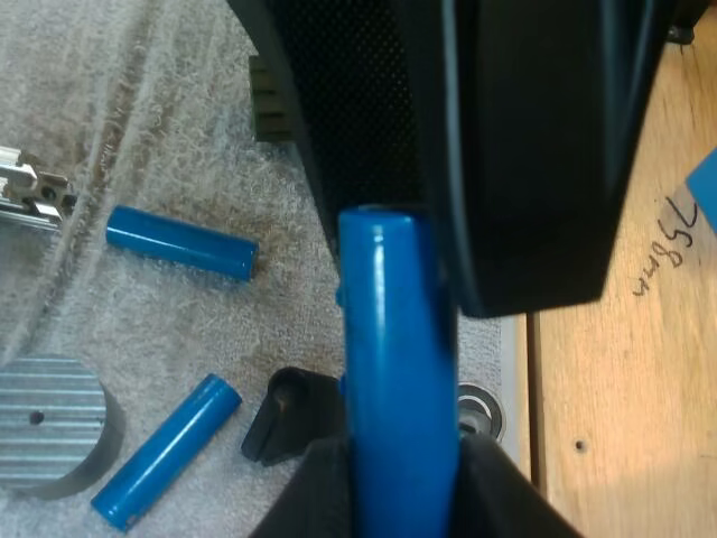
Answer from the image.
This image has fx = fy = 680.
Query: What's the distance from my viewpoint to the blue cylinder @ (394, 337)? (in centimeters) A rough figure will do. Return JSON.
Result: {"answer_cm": 8}
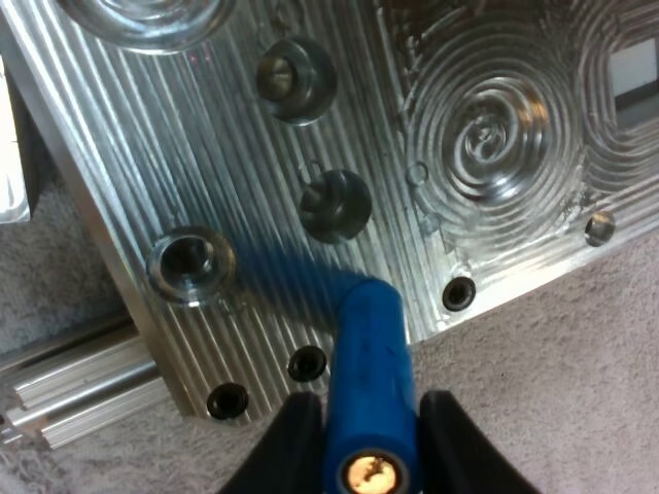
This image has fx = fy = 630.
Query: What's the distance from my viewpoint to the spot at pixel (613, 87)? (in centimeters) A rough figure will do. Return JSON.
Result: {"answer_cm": 17}
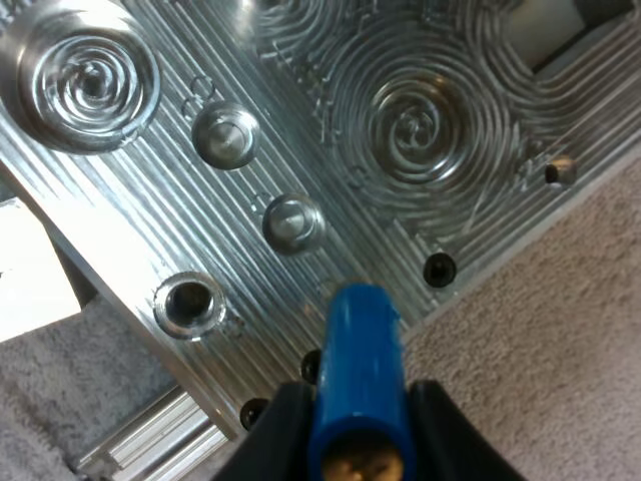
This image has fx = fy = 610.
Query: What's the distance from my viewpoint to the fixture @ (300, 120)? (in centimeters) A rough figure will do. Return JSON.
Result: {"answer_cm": 17}
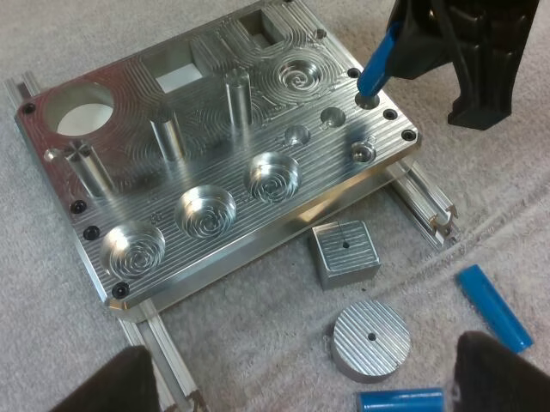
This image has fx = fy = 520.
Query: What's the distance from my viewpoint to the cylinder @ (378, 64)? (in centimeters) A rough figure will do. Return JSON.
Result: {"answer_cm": 34}
